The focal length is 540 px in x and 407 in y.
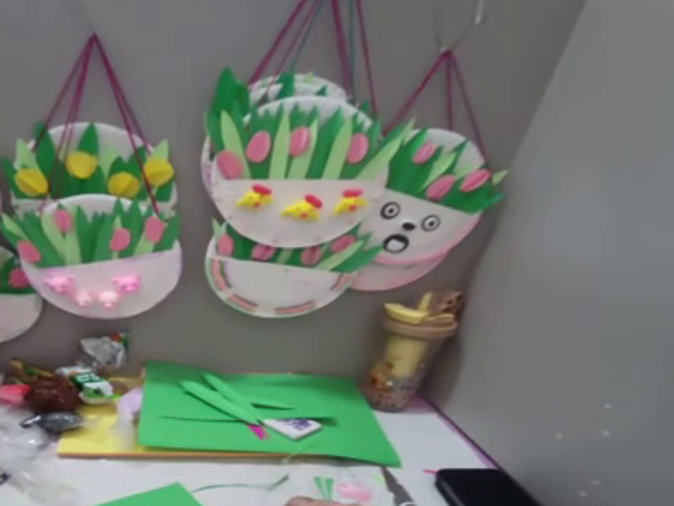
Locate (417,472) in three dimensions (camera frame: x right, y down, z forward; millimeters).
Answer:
(98, 308, 562)

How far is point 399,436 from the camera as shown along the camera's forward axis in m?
0.65

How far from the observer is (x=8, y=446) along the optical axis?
1.331 feet

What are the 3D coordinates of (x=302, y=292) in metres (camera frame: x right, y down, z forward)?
(-0.037, 0.056, 0.644)

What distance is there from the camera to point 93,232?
1.876 feet

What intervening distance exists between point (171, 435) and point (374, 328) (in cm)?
33.1

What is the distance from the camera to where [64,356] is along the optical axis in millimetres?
625

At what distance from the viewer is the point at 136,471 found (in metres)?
0.47

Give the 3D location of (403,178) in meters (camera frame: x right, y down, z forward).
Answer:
(0.063, -0.095, 0.673)

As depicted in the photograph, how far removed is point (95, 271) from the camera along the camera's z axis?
57.1cm

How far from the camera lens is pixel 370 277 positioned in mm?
686

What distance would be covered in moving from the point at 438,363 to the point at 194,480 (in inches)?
15.74

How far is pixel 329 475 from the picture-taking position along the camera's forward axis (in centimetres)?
52.2

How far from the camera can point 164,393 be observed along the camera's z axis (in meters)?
0.60

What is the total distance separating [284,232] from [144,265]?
0.16 metres
